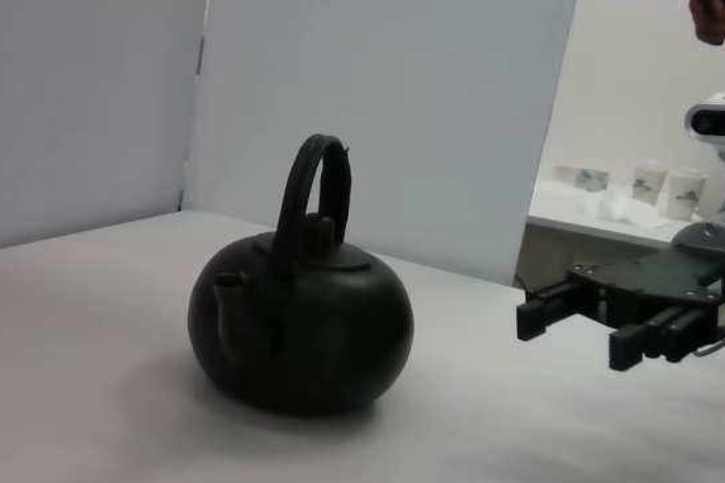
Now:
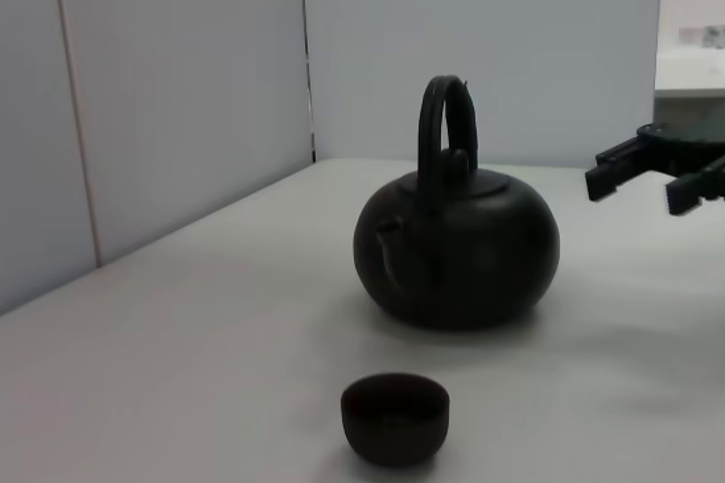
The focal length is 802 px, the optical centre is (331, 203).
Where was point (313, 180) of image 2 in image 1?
[172, 226]
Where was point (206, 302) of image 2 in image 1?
[5, 334]
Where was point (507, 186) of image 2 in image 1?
[370, 266]
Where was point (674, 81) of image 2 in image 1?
[544, 210]
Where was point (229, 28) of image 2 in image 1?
[114, 47]
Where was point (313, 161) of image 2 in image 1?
[178, 209]
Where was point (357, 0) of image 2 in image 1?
[258, 54]
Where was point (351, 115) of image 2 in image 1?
[228, 169]
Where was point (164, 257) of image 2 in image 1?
out of view
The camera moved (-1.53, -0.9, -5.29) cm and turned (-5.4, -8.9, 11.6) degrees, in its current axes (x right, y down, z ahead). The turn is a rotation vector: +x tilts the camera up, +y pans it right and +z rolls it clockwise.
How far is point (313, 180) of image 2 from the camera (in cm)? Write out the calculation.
In image 1: (172, 226)
Lens distortion: small
Corrected for the turn = (172, 226) rotated by (5.4, 8.9, -11.6) degrees = (298, 169)
Disparity in x = 298 - 313 = -15 px
Pixels from centre = 298 - 331 = -33 px
Depth = (focal length · move right - pixels from centre · move ahead) / disparity = (802 · (-1.53) - (-33) · (-5.29)) / (-15) = (-1227.06 - 174.57) / (-15) = -1401.63 / (-15) = 93.4 cm
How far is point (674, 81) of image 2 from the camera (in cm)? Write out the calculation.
In image 1: (544, 210)
Lens distortion: small
Corrected for the turn = (544, 210) rotated by (5.4, 8.9, -11.6) degrees = (674, 74)
Disparity in y = 74 - 81 = -7 px, too small to triangulate
Depth by eye ≈ 178.2 cm
